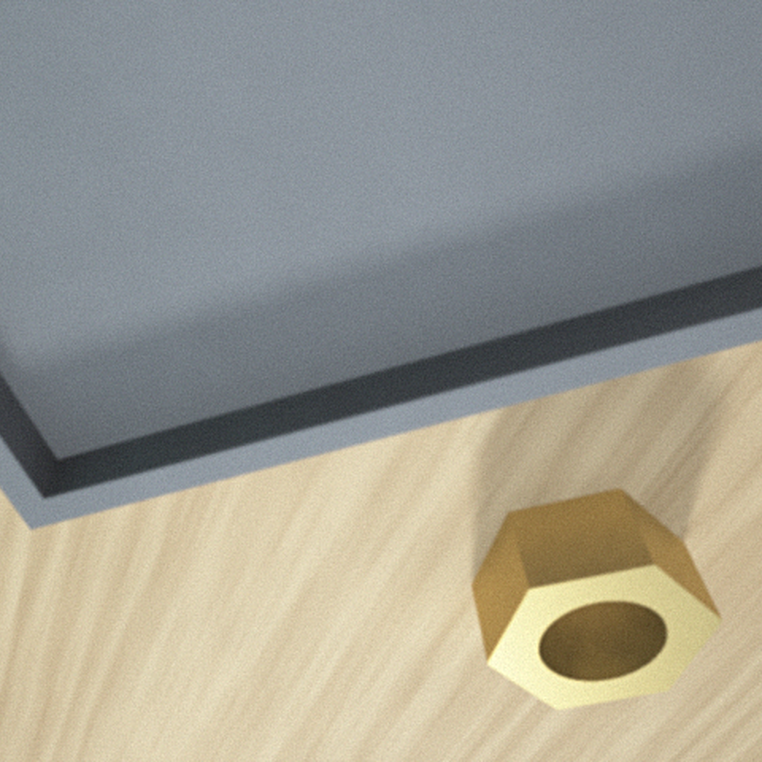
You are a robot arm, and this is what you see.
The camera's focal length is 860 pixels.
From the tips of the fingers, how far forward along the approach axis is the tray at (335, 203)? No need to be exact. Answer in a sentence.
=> The forward distance from the fingertips along the gripper's axis to the tray at (335, 203) is 6 cm.
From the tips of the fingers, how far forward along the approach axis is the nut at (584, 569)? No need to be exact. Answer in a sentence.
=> The forward distance from the fingertips along the gripper's axis to the nut at (584, 569) is 5 cm.
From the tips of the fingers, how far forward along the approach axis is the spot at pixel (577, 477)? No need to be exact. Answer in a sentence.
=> The forward distance from the fingertips along the gripper's axis to the spot at pixel (577, 477) is 6 cm.
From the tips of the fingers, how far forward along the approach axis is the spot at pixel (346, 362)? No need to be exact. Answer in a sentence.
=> The forward distance from the fingertips along the gripper's axis to the spot at pixel (346, 362) is 6 cm.
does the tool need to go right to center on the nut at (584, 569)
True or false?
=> true
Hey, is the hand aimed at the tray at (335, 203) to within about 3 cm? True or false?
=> true
